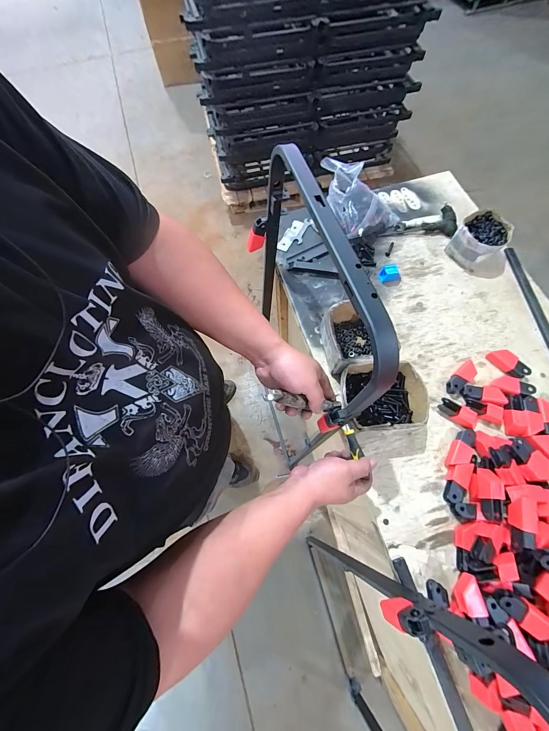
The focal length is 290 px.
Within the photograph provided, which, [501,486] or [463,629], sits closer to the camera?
[463,629]

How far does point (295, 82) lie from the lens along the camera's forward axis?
1.421 meters

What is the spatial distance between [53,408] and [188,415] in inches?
4.81

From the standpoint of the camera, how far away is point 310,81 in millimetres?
1417

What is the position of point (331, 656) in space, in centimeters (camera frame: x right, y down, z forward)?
(22.2, 113.9, 113.4)

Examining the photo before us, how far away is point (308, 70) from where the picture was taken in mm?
1369

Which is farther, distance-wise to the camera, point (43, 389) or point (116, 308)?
point (116, 308)

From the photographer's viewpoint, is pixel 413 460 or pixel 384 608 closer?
pixel 384 608

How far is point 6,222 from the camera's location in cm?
16.9

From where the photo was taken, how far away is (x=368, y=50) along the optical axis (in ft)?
4.562

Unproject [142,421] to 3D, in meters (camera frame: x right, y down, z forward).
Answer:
(-0.120, 0.051, 0.262)

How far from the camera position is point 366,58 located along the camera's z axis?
55.68 inches

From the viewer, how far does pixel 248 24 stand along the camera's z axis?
1.231 meters

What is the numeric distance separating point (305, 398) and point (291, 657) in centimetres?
130.2

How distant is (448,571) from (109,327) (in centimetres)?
68.3

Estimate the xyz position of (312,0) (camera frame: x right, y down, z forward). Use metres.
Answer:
(0.160, -1.527, 1.212)

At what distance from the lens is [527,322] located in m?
0.729

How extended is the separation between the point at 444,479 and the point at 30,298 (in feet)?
2.313

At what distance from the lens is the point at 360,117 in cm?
166.5

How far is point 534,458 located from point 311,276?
628 millimetres

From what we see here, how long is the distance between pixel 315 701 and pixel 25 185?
165.1cm

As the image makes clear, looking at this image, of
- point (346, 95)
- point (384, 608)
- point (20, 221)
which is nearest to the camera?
point (20, 221)

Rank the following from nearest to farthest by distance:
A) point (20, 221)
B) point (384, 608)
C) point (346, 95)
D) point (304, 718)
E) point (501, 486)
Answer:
point (20, 221)
point (384, 608)
point (501, 486)
point (304, 718)
point (346, 95)
